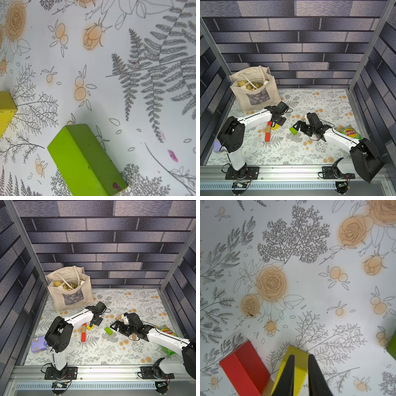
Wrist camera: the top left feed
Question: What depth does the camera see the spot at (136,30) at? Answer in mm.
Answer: I'd say 168 mm.

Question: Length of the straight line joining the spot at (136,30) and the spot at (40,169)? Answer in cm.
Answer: About 16 cm, straight-line.

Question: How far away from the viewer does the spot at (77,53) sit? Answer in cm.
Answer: 20 cm or so.

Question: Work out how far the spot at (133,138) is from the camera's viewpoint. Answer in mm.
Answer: Estimated at 165 mm.

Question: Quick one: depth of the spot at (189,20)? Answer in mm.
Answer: The camera is 151 mm from the spot at (189,20).

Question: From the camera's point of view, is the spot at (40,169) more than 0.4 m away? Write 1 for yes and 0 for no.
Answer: 0

